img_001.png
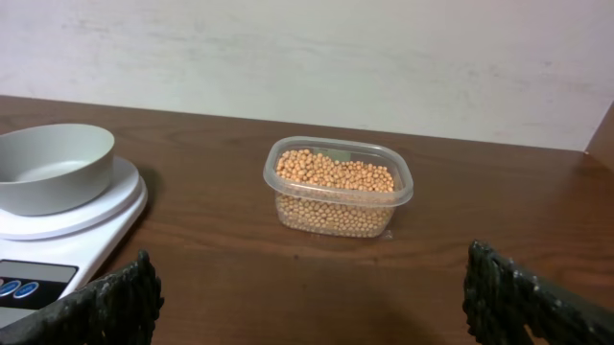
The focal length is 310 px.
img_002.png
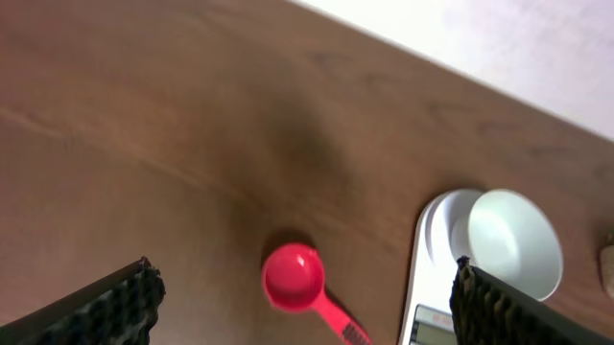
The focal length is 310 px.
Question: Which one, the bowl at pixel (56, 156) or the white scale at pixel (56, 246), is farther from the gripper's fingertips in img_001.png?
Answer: The bowl

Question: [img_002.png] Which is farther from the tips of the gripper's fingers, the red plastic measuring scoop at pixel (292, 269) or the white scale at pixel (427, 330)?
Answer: The white scale

